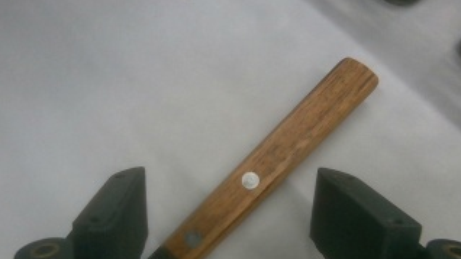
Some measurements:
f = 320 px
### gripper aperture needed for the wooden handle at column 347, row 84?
1.4 cm

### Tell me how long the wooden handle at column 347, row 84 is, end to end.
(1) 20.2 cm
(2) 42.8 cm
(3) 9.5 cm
(3) 9.5 cm

